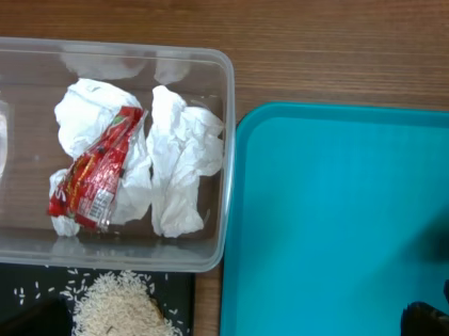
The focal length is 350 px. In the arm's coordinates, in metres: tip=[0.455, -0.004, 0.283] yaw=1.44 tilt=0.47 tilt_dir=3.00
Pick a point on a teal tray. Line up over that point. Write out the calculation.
Teal tray: at (339, 249)
Spot straight below the gripper: (234, 229)
Error right in the image ≈ 0.115 m
Error up in the image ≈ -0.020 m
Image right, in the arm's axes = (cos(yaw), sin(yaw)) = (cos(1.44), sin(1.44)) = (0.130, 0.991)
Image up, in the arm's axes = (-sin(yaw), cos(yaw)) = (-0.991, 0.130)
Move = error right * image right + error up * image up = 0.115 * (0.130, 0.991) + (-0.020) * (-0.991, 0.130) = (0.035, 0.111) m
Target = tip + move = (0.455, -0.004) + (0.035, 0.111) = (0.490, 0.107) m
Length of the move = sqrt(0.035^2 + 0.111^2) = 0.116 m
Lined up before the move (within 0.02 m)? 0.116 >= 0.02, so no
